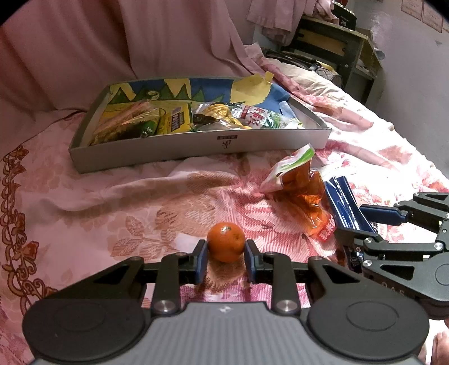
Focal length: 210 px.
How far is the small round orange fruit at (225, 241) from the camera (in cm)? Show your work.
Real size ≈ 3.1 cm
Edge pixels: (222, 262), (228, 222)
Size in the image = √((228 − 222)² + (262 − 222)²) = 40 px
Distance = focal length × real size / size in the image = 210 × 3.1 / 40 = 16.3 cm
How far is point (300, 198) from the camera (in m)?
0.227
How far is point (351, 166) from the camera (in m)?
0.320
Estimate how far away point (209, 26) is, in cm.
39.7
